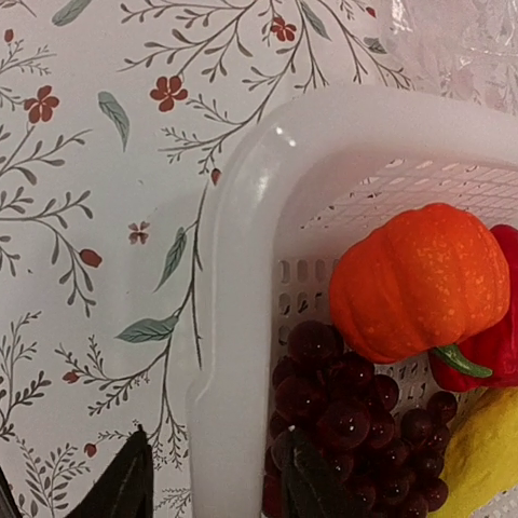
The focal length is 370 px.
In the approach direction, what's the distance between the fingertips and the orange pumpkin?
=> 0.030 metres
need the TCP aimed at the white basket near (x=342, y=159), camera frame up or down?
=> up
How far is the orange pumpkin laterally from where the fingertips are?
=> right by 0.068 metres
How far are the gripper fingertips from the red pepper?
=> 0.143 metres
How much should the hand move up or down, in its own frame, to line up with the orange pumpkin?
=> up by 0.033 metres
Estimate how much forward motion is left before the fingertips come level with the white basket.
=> 0.017 metres
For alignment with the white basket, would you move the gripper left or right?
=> right
